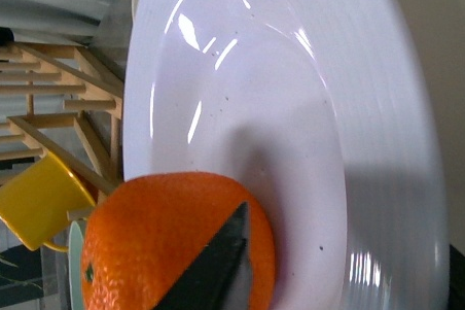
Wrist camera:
Operator: sideways offset the orange at pixel [157, 221] vs gripper
Robot: left by 0.050 metres
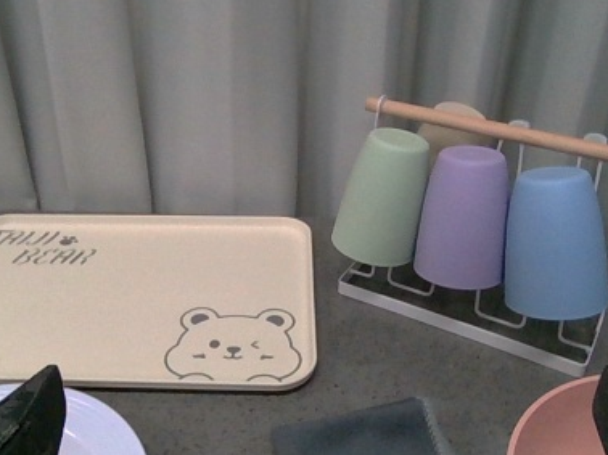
Operator: sideways offset the pink bowl at pixel [546, 450] vs gripper
Robot: right by 0.164 metres
